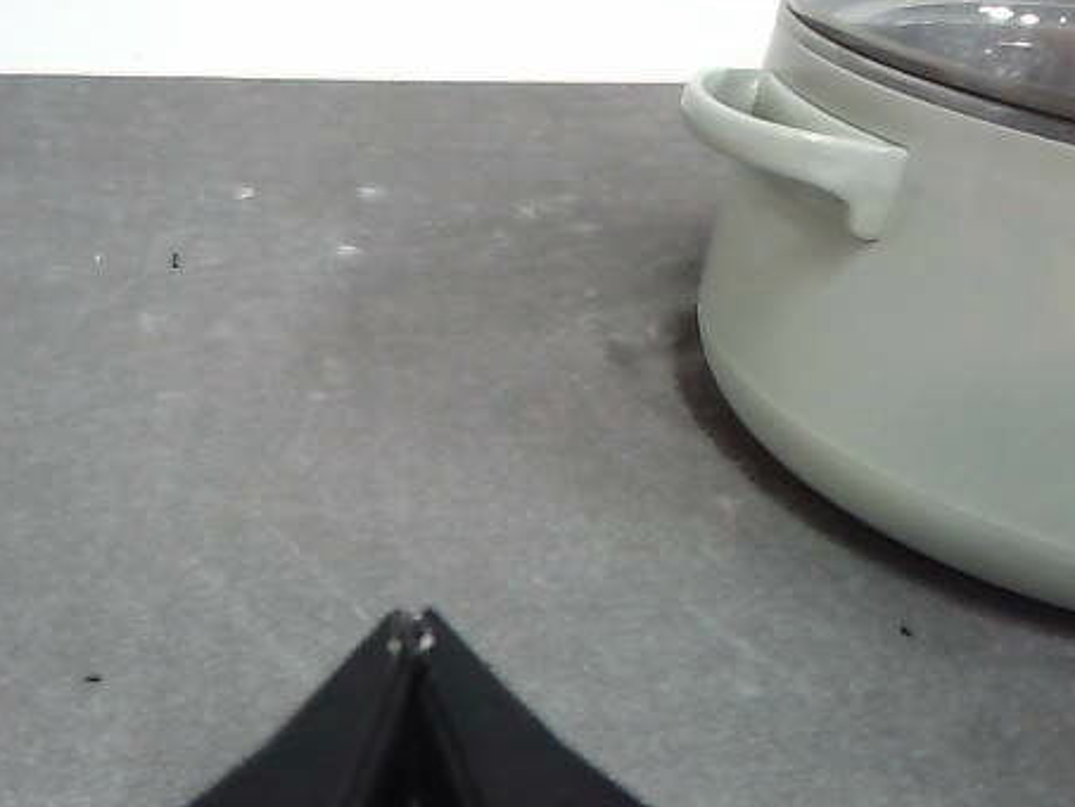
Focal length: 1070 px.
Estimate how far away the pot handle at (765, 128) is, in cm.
28.2
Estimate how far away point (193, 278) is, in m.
0.465
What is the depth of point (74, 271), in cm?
46.4
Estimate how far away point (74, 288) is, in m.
0.451
